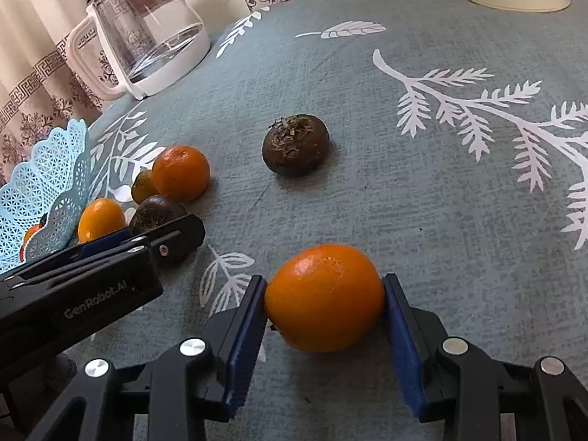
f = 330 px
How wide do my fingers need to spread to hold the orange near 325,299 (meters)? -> 0.038
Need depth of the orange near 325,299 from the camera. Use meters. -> 0.100
